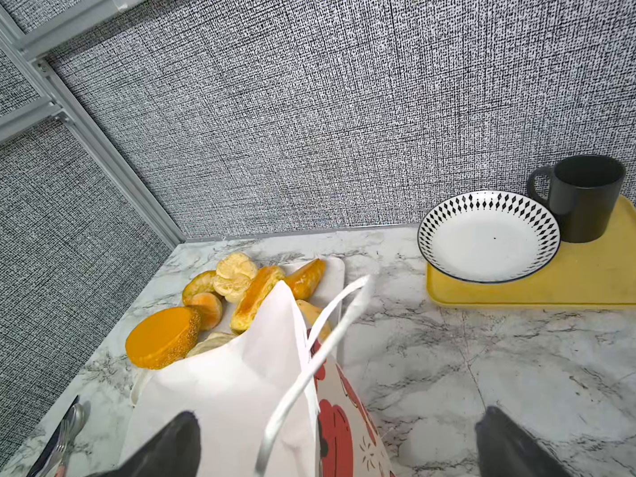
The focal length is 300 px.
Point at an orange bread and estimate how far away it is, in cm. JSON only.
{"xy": [265, 274], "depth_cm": 58.5}
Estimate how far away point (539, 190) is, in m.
0.535
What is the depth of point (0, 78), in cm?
56.0
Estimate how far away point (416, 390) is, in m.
0.407
